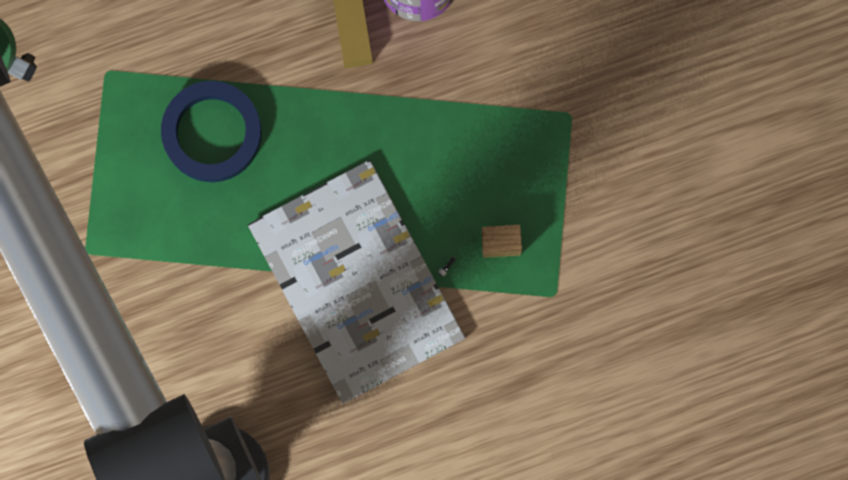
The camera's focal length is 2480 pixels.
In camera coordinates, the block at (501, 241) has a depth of 2.67 meters.
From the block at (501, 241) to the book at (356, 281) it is 0.16 meters.
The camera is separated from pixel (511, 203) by 2.71 meters.
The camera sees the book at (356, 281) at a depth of 2.69 meters.
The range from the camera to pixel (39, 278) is 2.01 meters.
